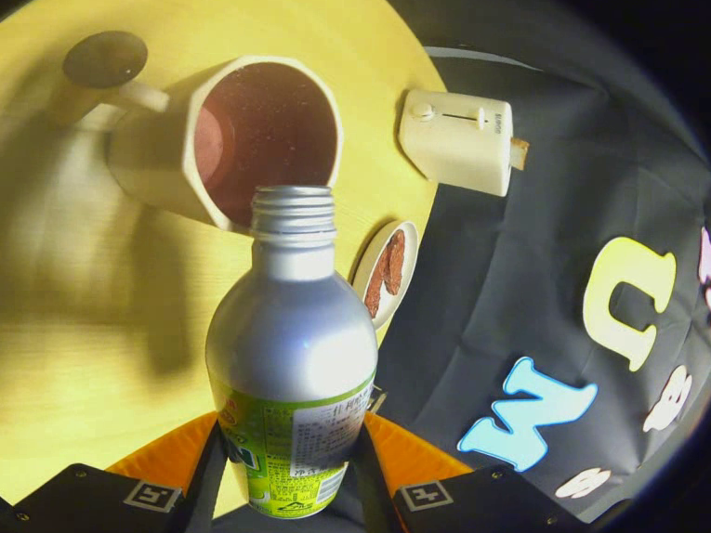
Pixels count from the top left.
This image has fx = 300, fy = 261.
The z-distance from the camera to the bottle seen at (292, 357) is 8.1cm.
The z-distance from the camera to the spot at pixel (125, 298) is 17.6cm.
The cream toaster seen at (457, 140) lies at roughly 36.3cm from the camera.
